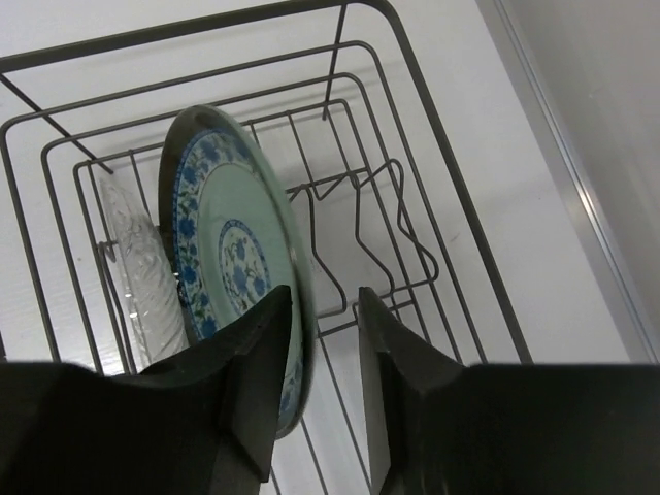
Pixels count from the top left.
Q: depth from camera for pixel 272,45
(Unit: metres)
A: 0.345 metres
Q: depth of pixel 620,119
(Unit: metres)
A: 0.369 metres
Q: What depth would a depth sensor at the camera report for pixel 93,242? (Unit: metres)
A: 0.297 metres
Q: Give the depth of pixel 131,370 relative to the camera. (Unit: metres)
A: 0.288 metres
Q: How far is it from pixel 620,119 over to pixel 272,45? (Unit: metres)
A: 0.322 metres
Q: Checking: how far is pixel 535,88 from my camera right now? (Unit: metres)
A: 0.398 metres
Q: Is pixel 436,113 in front of pixel 639,67, as seen from the camera? Answer yes or no.
A: yes
Q: Report the point-to-point distance between pixel 436,113 and pixel 535,88. (Unit: metres)
A: 0.228 metres
